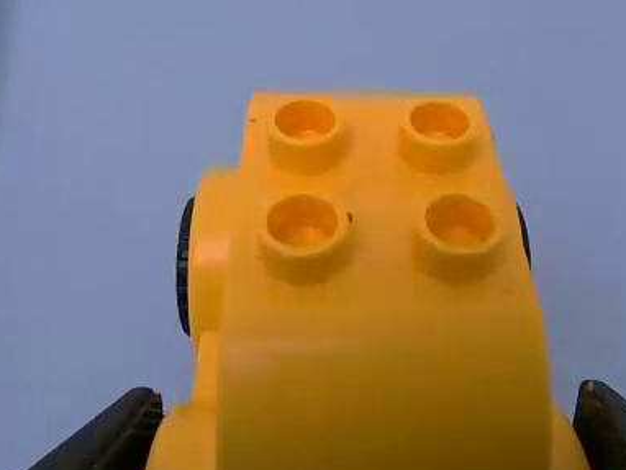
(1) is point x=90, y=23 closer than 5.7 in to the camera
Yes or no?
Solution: No.
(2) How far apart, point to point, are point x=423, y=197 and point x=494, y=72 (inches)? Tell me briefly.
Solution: As the crow flies, point x=423, y=197 to point x=494, y=72 is 5.5 in.
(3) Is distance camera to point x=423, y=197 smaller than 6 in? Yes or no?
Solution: Yes.
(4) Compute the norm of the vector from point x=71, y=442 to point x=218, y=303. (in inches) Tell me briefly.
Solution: distance from point x=71, y=442 to point x=218, y=303 is roughly 1.1 in
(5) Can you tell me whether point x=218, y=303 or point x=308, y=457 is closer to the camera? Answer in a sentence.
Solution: Of point x=218, y=303 and point x=308, y=457, the one in front from the camera's view is point x=308, y=457.
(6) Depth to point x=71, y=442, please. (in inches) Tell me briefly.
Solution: Point x=71, y=442 lies at roughly 3.1 in from the camera.
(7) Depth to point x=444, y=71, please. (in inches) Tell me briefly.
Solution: Point x=444, y=71 lies at roughly 7.8 in from the camera.
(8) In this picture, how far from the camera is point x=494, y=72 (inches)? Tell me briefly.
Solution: The depth at point x=494, y=72 is 7.8 in.
